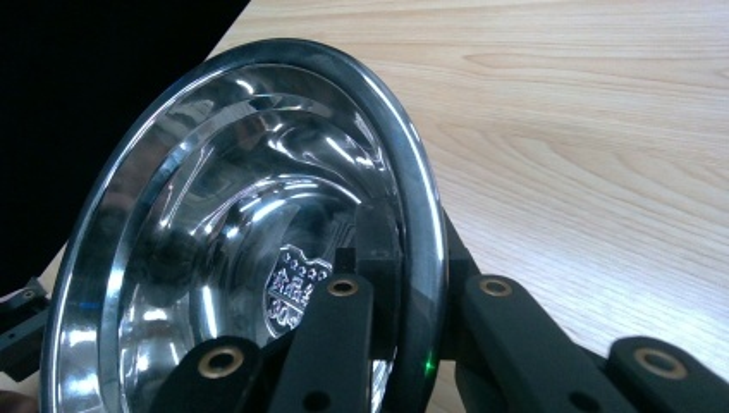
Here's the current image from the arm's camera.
point (637,264) z distance from camera - 14.5 centimetres
point (526,238) z distance from camera - 16.9 centimetres
point (719,190) z distance from camera - 14.4 centimetres
point (637,184) z distance from camera - 15.9 centimetres
point (710,222) z distance from camera - 14.1 centimetres
point (494,124) z distance from camera - 20.7 centimetres
